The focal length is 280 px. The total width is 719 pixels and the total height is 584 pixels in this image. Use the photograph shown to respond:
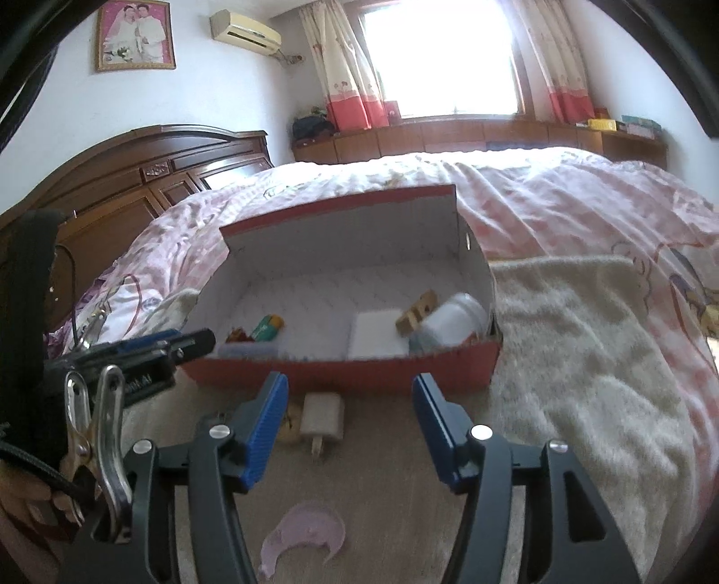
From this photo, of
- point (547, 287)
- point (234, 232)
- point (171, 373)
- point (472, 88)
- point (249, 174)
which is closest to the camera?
point (171, 373)

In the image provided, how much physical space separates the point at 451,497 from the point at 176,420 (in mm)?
249

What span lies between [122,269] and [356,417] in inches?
27.53

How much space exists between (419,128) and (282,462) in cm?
240.1

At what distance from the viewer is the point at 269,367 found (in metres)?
0.184

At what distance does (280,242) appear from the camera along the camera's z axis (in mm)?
310

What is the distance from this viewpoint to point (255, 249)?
0.322 meters

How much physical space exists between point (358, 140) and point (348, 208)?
7.314ft

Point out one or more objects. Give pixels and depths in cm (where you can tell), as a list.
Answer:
- beige towel (584, 360)
- white charger plug (322, 420): 16.6 cm

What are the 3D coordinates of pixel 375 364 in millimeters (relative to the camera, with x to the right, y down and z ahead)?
(16, 35, 163)

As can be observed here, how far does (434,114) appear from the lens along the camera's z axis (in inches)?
82.19

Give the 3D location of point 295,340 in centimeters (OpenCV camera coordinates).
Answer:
(-5.0, 3.2, 25.5)

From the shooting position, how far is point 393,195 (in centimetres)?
24.9

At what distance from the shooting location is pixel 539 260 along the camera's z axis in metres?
0.238

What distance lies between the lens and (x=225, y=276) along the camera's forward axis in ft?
1.035

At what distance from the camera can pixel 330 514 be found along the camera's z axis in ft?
0.446

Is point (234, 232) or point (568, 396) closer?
point (568, 396)

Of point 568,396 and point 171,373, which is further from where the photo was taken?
point 568,396
